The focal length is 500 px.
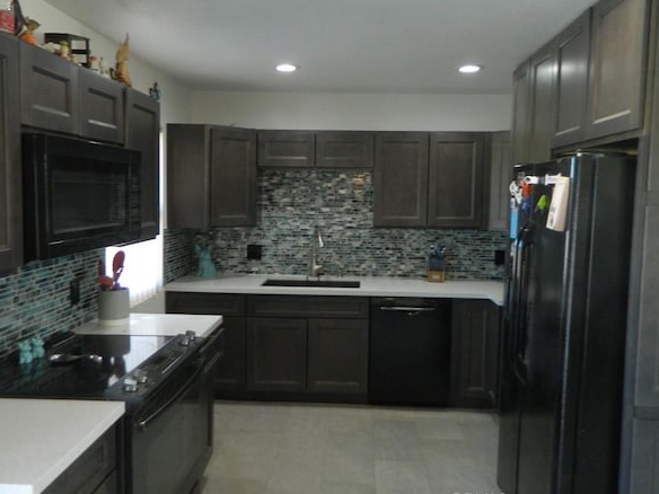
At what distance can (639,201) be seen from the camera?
1709 millimetres

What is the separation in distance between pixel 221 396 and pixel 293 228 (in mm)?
1448

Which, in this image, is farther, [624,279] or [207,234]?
[207,234]

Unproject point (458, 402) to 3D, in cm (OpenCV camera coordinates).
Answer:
(95, 114, 370)

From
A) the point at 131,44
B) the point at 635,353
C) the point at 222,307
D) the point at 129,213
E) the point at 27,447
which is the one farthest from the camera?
the point at 222,307

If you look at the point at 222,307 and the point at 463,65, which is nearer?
the point at 463,65

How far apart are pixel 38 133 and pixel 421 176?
2741 millimetres

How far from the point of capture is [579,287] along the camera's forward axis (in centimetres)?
183

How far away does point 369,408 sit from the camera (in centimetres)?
372

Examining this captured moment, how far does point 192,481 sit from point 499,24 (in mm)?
2632

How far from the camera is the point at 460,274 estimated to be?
417 centimetres

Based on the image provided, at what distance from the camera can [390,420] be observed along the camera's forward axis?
11.6ft

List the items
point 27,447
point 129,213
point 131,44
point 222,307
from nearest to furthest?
1. point 27,447
2. point 129,213
3. point 131,44
4. point 222,307

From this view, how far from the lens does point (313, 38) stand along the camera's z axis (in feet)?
8.67

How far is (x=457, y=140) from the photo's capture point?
3805 millimetres

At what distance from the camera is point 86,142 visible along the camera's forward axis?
1.93m

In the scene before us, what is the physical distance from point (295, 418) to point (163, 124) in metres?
2.31

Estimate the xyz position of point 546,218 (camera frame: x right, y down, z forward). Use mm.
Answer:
(873, -116, 2000)

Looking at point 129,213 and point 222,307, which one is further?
point 222,307

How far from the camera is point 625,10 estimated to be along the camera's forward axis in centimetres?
177

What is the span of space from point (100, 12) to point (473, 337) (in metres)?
3.03

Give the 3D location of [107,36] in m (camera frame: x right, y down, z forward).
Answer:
(-1.20, -1.14, 2.71)

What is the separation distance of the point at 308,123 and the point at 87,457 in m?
3.13
